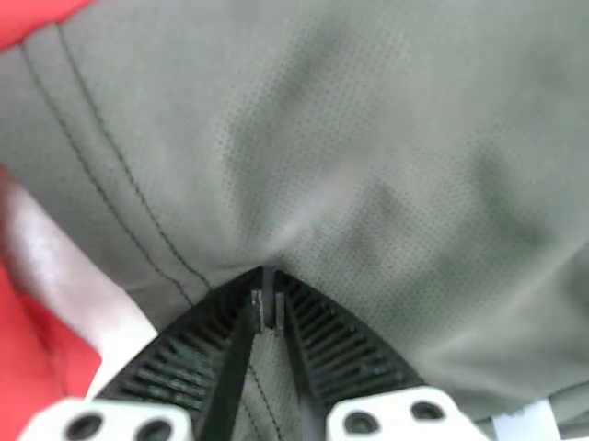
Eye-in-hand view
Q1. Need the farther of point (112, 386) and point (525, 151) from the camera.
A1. point (525, 151)

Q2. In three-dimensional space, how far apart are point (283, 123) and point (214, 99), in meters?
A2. 0.022

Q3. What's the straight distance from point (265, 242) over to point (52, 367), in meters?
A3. 0.072

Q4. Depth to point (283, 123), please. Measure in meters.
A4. 0.128

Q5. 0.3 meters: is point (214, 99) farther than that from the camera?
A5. no

